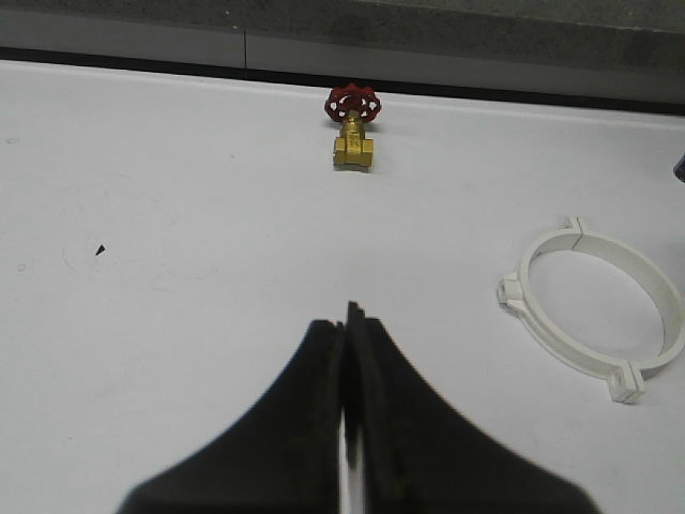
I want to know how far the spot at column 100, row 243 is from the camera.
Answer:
389 millimetres
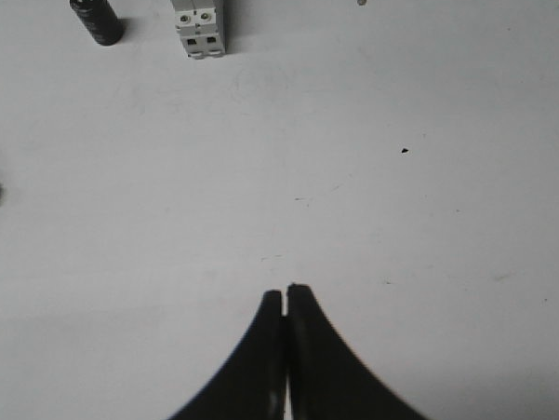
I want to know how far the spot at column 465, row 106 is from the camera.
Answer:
387 millimetres
